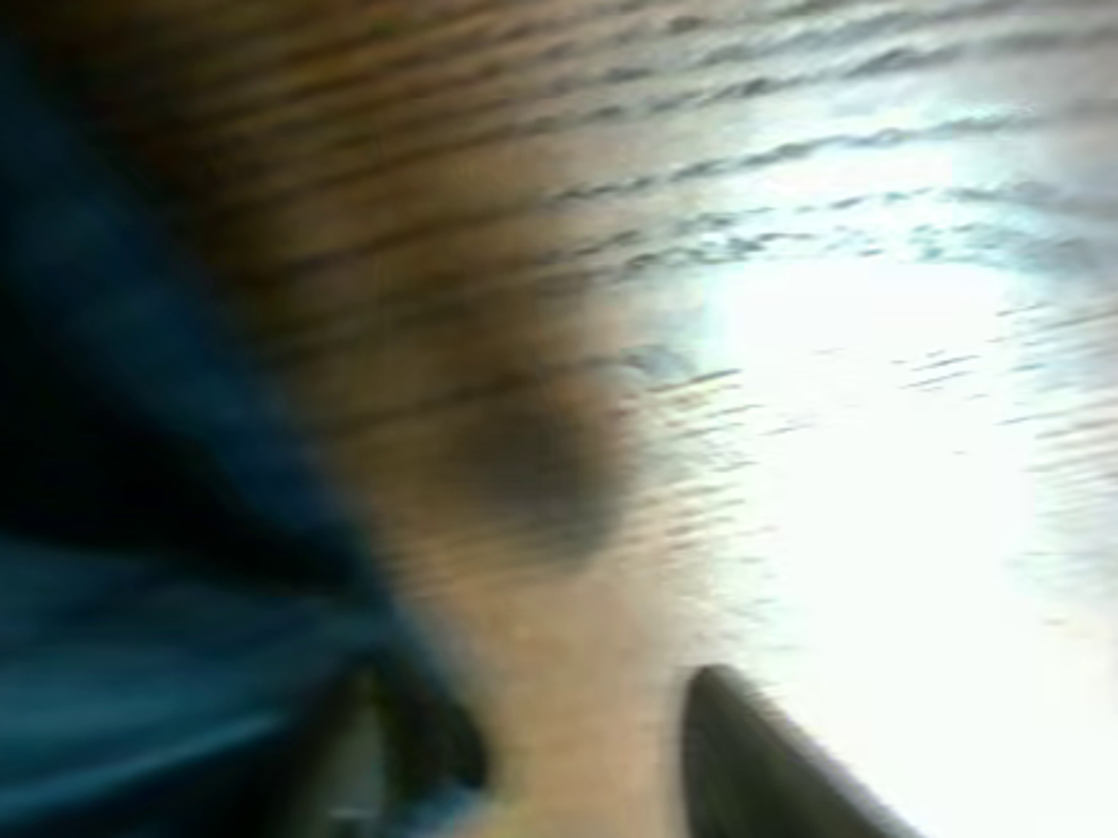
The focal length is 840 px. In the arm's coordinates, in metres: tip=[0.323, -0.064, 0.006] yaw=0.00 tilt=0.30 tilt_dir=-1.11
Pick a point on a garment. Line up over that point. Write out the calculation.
Garment: at (50, 605)
Where the gripper would land: (513, 602)
Offset right in the image ≈ -0.051 m
Offset up in the image ≈ 0.012 m
Image right, in the arm's axes = (cos(yaw), sin(yaw)) = (cos(0.00), sin(0.00)) = (1.000, 0.000)
Image up, in the arm's axes = (-sin(yaw), cos(yaw)) = (0.000, 1.000)
Move = offset right × image right + offset up × image up = -0.051 × (1.000, 0.000) + 0.012 × (0.000, 1.000) = (-0.051, 0.012) m
New position = tip + move = (0.323, -0.064) + (-0.051, 0.012) = (0.272, -0.052) m
Length of the move = √((-0.051)² + 0.012²) = 0.052 m
Already lined up (within 0.02 m)? 0.052 ≥ 0.02, so no
